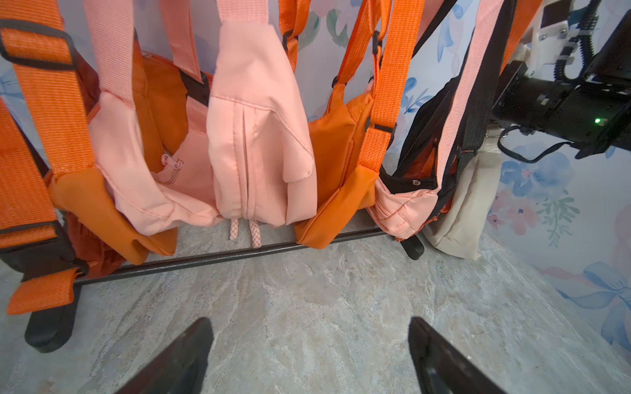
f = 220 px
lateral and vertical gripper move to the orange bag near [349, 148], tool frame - right: 4.4 cm, up: 2.3 cm
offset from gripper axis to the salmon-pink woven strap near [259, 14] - left: 3.7 cm, up: 12.8 cm
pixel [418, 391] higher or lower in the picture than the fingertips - lower
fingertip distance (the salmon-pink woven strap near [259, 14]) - 19.0 cm
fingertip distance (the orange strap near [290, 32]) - 30.5 cm
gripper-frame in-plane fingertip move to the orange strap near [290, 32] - left: 2.6 cm, up: 13.9 cm
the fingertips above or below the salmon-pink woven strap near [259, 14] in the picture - below
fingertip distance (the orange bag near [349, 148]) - 19.7 cm
